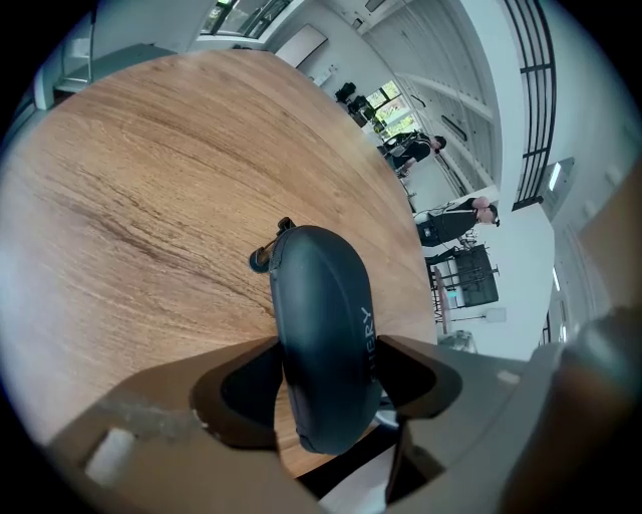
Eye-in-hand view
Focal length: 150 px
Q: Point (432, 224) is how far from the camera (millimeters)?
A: 1523 mm
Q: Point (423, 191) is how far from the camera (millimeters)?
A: 3682 mm
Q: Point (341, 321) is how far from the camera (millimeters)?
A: 95 mm
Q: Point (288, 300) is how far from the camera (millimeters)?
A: 97 mm
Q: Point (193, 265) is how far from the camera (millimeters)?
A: 77 mm
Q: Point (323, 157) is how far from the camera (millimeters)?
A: 228 mm
